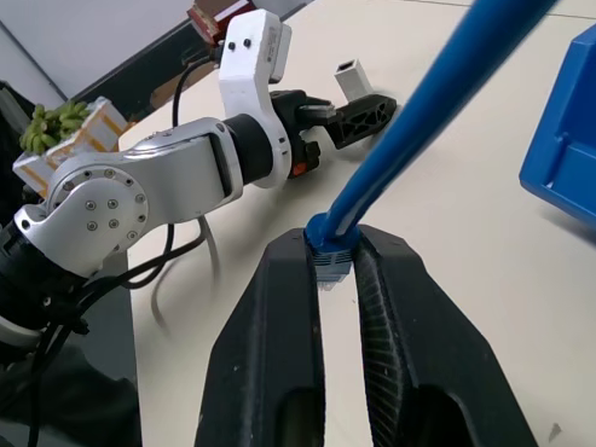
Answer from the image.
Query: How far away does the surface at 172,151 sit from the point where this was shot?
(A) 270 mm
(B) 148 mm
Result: A
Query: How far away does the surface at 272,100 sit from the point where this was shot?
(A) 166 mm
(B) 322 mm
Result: B
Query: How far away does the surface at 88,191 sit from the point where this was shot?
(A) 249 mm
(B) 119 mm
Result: A
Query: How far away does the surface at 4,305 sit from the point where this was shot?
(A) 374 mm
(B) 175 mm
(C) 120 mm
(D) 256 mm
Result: D
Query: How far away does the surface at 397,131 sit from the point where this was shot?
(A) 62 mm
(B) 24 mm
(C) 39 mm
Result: A
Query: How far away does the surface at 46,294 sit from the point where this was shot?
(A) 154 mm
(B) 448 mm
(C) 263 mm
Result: C
